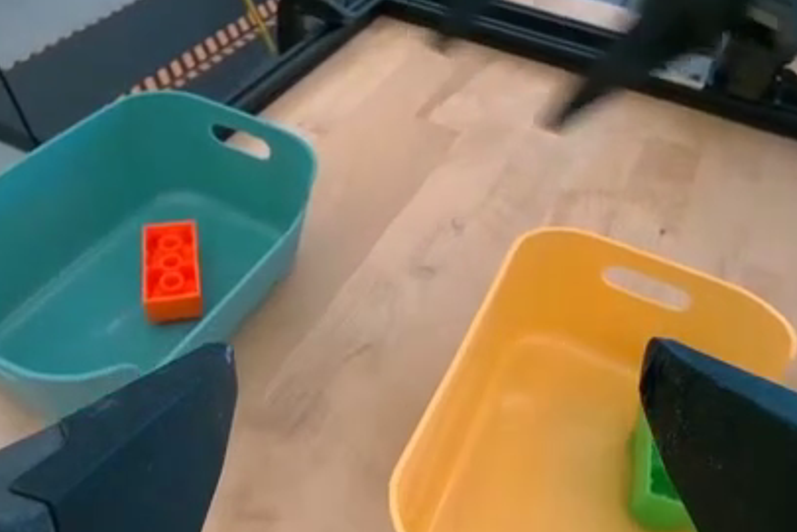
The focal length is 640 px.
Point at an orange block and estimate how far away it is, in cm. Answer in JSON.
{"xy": [172, 249], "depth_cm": 38.5}
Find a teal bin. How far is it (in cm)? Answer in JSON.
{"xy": [14, 268], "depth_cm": 36.5}
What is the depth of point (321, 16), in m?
0.621
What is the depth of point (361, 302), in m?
0.404
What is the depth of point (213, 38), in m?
2.301
